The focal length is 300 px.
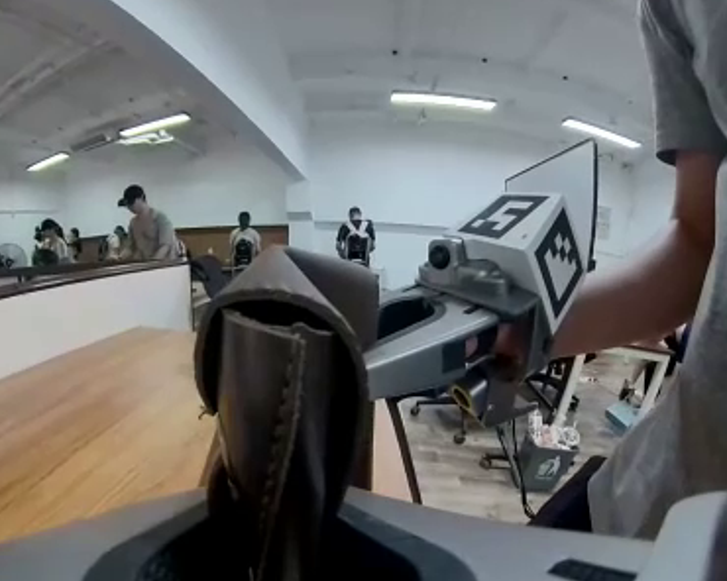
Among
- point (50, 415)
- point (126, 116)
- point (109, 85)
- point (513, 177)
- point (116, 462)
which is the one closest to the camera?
point (116, 462)

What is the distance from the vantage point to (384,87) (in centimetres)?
374.6

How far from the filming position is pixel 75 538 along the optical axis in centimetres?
3.5

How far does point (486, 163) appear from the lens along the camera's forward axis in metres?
4.517

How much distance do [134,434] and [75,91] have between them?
5.180m

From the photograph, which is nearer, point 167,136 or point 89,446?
point 89,446

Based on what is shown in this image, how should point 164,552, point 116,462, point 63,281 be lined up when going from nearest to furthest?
point 164,552, point 116,462, point 63,281

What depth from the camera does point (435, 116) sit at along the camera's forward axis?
4336 mm

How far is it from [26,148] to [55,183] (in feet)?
3.377

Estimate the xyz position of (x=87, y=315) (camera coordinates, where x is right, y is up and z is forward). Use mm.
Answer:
(-909, -56, 713)

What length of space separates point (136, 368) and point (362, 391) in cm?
82.0

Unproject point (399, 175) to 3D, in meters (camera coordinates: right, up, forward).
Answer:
(0.589, 1.717, 4.564)

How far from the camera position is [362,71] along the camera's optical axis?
11.307 ft

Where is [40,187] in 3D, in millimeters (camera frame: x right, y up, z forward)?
(-6195, 2470, 3635)

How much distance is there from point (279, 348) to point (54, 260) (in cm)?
304.3

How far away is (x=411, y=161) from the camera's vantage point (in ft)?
14.902

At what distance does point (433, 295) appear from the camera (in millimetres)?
225

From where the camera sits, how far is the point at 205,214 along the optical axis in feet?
14.862

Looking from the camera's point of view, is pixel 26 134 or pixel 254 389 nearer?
pixel 254 389

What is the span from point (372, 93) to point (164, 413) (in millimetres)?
4611

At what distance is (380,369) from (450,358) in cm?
4.4

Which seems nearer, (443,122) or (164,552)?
(164,552)

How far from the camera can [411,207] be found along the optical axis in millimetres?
4600
